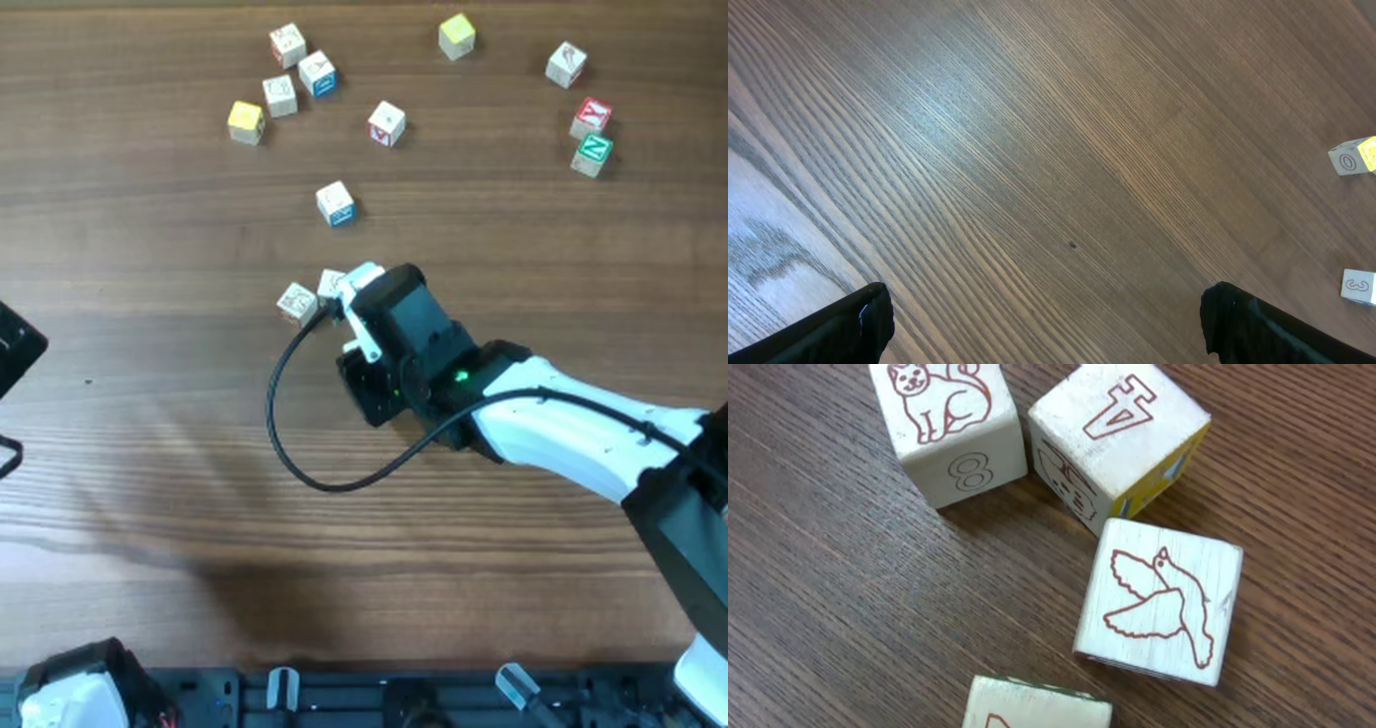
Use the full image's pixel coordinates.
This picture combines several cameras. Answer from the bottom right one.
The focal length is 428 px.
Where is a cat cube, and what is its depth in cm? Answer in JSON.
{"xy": [946, 428], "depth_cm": 9.9}
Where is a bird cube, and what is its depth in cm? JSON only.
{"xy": [1158, 601], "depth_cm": 8.8}
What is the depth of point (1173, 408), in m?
0.094
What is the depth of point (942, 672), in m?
0.121
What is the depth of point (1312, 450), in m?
0.120
